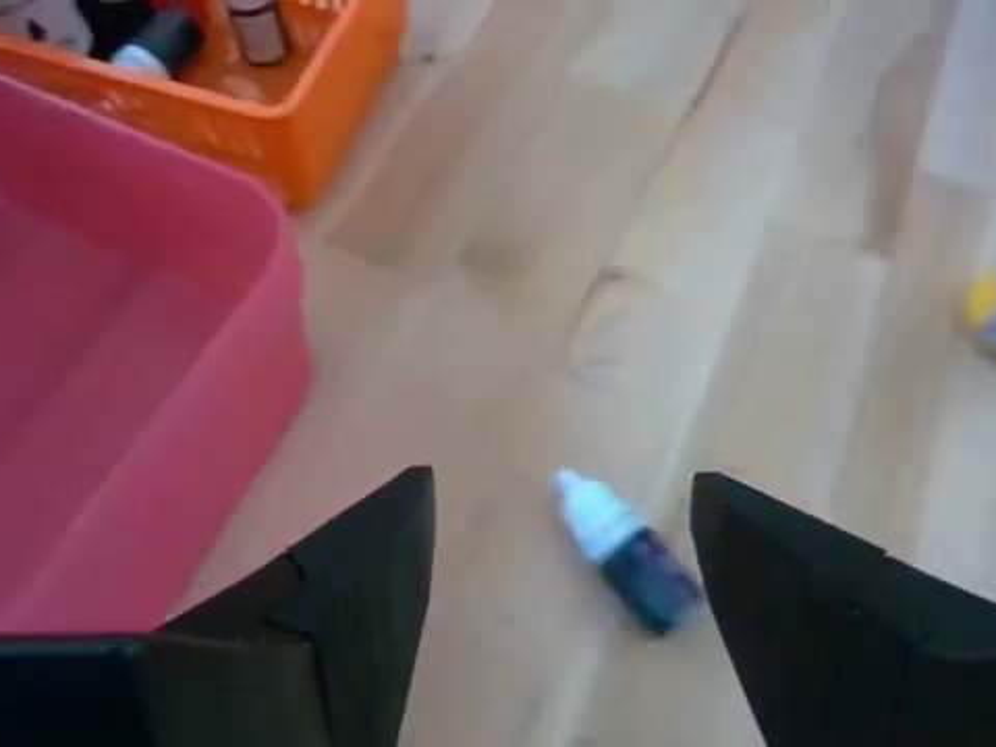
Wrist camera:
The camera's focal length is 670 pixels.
Prompt: Starting from the middle of the photo, should the arm slide right or left to touch the translucent pink plastic tub located at (86,299)?
Response: Left.

Prompt: Mirror this picture across its horizontal midline: is the translucent pink plastic tub located at (86,299) now right or left of centre?
Response: Left.

